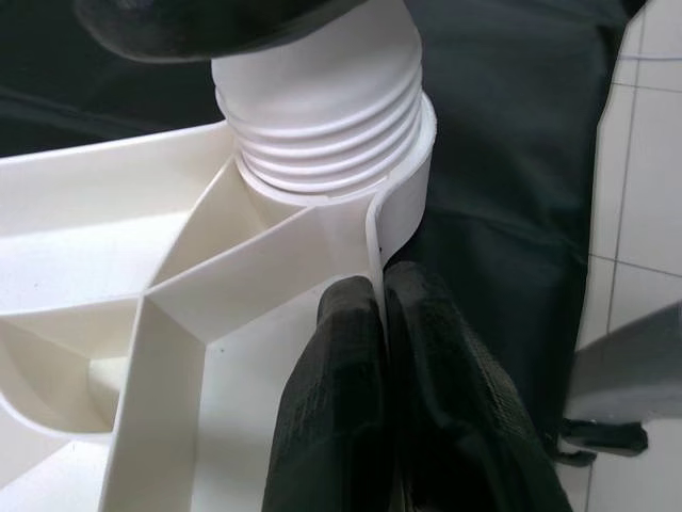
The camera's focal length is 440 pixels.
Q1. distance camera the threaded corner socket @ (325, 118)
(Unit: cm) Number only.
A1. 9

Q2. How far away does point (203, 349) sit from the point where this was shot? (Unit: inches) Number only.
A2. 5

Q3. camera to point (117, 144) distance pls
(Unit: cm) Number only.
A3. 15

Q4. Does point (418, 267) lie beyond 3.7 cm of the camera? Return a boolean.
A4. true

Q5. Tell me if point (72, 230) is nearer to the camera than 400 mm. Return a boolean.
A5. true

